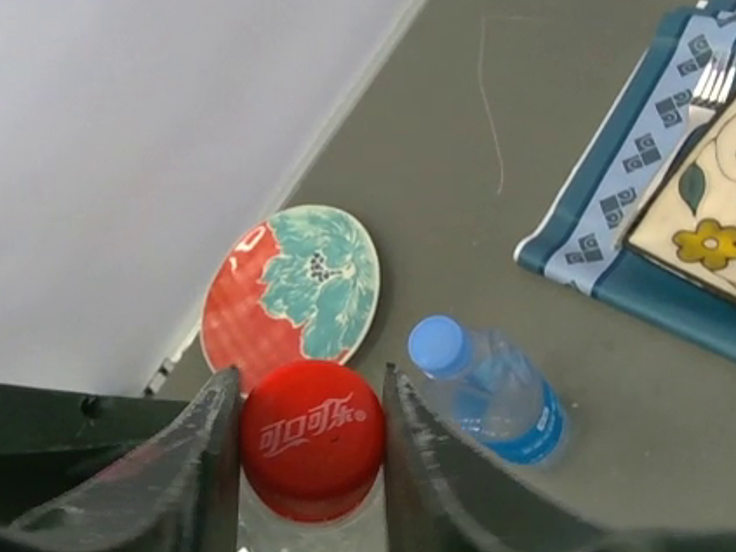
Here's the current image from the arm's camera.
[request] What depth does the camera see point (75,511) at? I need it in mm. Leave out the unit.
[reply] 73
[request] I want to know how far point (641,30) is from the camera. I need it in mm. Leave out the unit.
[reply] 674
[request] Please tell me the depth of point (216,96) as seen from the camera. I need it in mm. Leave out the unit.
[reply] 757
